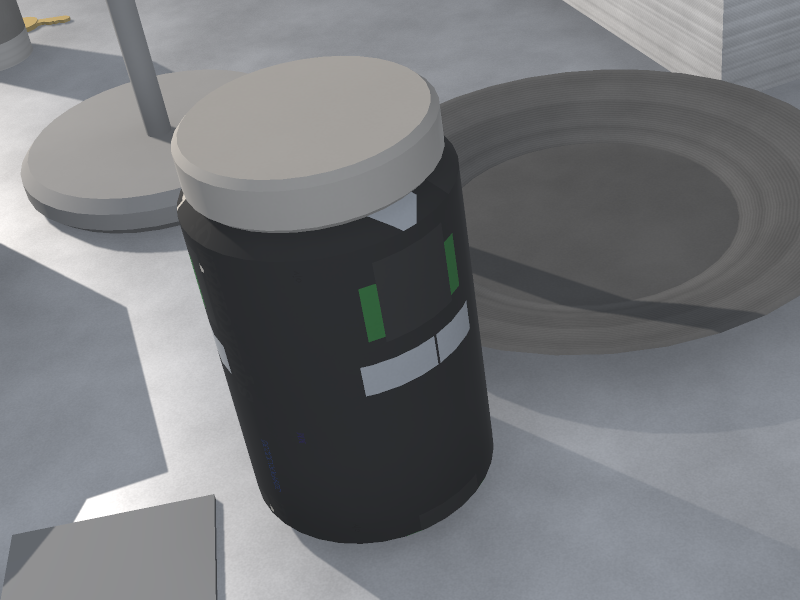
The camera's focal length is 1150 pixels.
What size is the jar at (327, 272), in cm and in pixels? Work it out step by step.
Actual span: about 13.9 cm
Opposite edges: (301, 59), (362, 543)
Apparent span = sqrt((362 - 301)^2 + (543 - 59)^2) = 488 px
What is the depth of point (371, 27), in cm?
65.4
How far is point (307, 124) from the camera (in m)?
0.290
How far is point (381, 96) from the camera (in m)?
0.297
